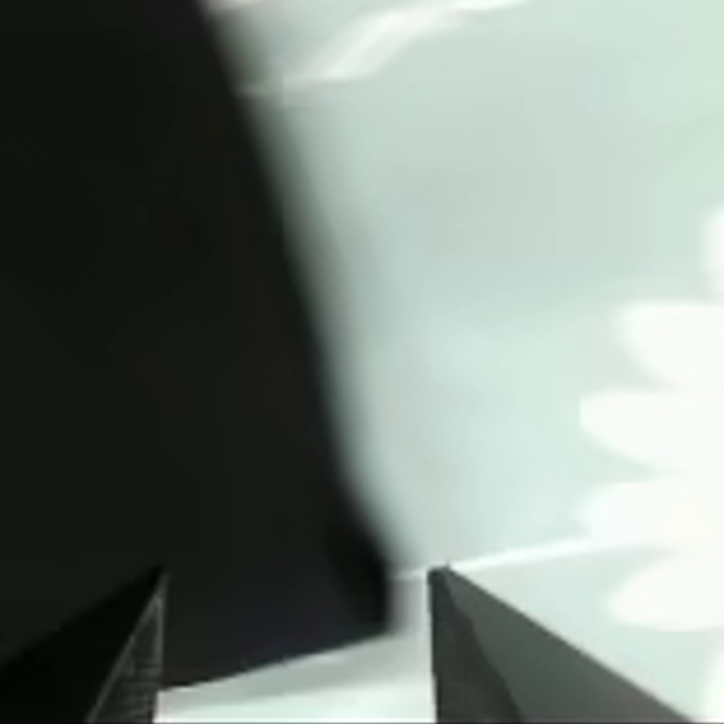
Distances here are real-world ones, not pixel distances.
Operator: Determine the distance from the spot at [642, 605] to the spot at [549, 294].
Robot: Approx. 0.072 metres.
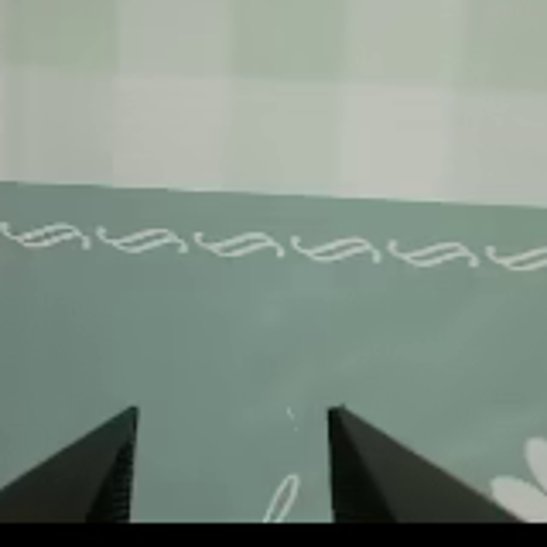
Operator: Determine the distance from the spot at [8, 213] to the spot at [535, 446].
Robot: Approx. 0.226 metres.
